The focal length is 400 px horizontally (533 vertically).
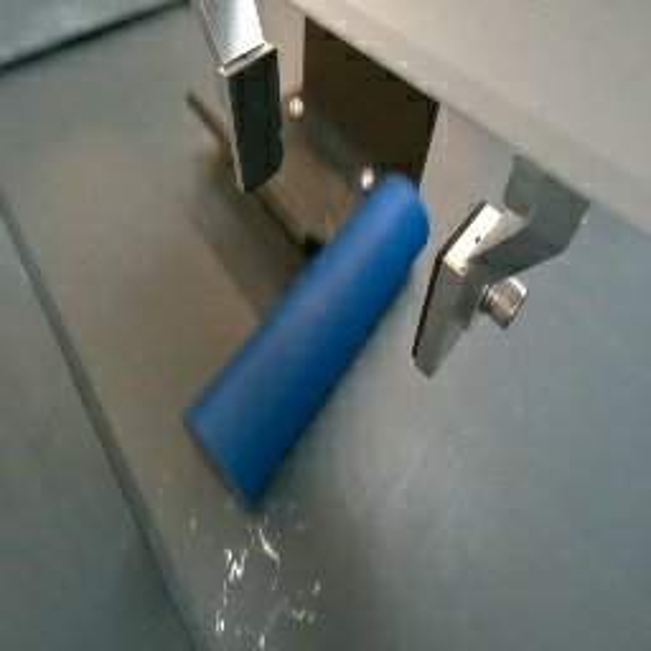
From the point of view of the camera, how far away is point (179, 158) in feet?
0.923

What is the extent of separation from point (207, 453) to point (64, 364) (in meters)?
0.088

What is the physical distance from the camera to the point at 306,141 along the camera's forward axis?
11.25 inches

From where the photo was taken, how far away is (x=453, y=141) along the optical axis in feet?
1.008

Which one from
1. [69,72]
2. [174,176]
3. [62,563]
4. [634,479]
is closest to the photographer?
[62,563]

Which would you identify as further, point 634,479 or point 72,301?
point 72,301

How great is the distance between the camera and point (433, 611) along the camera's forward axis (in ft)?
0.549

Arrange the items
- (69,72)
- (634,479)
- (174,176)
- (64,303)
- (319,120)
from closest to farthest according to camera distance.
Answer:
(634,479) → (64,303) → (174,176) → (319,120) → (69,72)

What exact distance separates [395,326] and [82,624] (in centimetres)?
17.4

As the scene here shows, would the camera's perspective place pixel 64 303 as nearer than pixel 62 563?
No

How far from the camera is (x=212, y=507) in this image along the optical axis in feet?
0.595

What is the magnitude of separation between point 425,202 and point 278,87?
0.480 ft

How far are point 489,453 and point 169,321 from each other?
17.9 centimetres

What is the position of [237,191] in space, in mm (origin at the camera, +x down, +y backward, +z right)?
(-68, -270, -55)

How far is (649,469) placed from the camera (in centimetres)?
19.9

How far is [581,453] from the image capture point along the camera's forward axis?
7.92 inches

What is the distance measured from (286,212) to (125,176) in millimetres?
133

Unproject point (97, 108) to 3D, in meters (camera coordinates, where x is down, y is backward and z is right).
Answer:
(-0.125, -0.302, -0.169)

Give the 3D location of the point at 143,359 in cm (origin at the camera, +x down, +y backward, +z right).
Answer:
(1.4, -21.2, -9.4)

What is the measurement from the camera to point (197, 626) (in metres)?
0.161

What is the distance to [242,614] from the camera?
0.164 meters

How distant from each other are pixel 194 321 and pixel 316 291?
7.9 centimetres
